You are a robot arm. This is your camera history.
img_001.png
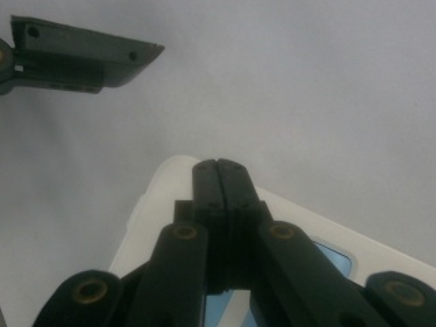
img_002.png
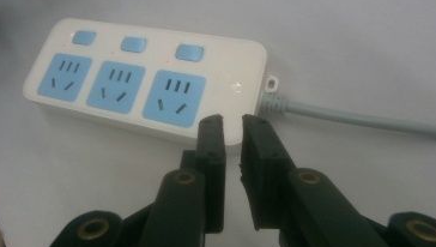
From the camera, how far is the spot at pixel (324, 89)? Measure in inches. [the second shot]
About 7.1 inches.
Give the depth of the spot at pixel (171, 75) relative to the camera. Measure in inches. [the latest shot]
About 6.5 inches.
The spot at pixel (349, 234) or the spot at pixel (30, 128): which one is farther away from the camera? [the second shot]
The spot at pixel (30, 128).
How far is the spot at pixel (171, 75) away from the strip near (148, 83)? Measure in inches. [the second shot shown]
About 0.6 inches.
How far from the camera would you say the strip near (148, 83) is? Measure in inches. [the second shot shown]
About 6.6 inches.
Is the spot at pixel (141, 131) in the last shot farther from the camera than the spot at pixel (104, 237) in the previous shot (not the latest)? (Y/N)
Y.
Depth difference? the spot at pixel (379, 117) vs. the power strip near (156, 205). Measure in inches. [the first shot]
About 1.1 inches.
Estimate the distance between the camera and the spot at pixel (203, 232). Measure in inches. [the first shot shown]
About 2.7 inches.
